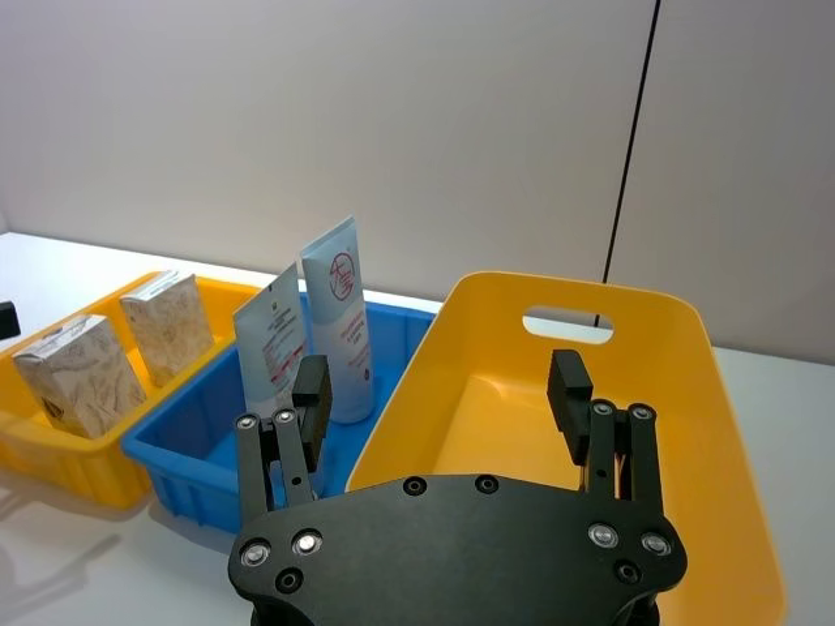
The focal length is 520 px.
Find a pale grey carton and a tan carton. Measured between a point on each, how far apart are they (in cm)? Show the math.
Pale grey carton: at (81, 377), depth ≈ 37.5 cm
Tan carton: at (168, 325), depth ≈ 46.7 cm
Offset in the image plane ≈ 4.1 cm
Depth offset = 46.7 − 37.5 = 9.2 cm
Distance = √(offset in the image plane² + depth offset²) = √(4.1² + 9.2²) = 10.1 cm
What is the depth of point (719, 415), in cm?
30.2
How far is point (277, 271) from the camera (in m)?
0.722
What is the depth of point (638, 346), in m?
0.436
